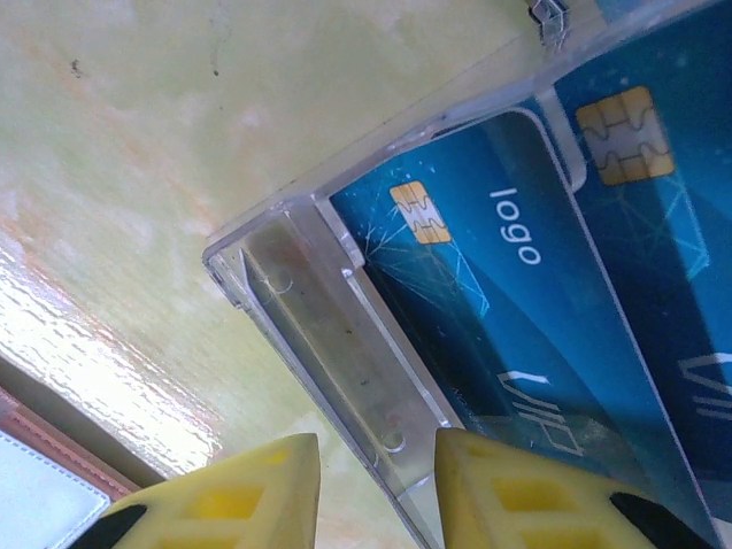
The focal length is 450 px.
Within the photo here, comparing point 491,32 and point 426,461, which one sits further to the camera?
point 426,461

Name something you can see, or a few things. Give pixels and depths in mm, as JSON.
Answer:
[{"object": "card holder", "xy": [33, 481], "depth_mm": 114}]

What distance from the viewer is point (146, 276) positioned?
114 millimetres

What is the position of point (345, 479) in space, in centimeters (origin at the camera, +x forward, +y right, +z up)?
(14.0, -0.7, -6.4)

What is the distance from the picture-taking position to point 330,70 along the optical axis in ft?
0.36

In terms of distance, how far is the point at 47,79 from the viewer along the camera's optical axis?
100 millimetres

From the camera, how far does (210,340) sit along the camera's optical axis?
0.12 meters

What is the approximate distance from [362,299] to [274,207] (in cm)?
3.5

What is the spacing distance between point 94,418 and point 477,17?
147 millimetres

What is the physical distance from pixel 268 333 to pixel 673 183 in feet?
0.33

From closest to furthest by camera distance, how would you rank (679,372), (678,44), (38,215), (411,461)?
(678,44), (679,372), (38,215), (411,461)

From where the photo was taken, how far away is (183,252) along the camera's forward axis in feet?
0.38

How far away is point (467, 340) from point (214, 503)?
0.168ft

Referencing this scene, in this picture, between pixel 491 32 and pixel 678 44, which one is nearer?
pixel 678 44

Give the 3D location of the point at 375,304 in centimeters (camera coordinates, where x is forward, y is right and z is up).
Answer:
(12.8, 0.3, -0.9)

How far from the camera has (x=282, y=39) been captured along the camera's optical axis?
0.350 feet

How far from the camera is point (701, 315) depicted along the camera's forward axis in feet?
0.19

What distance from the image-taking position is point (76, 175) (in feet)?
0.35
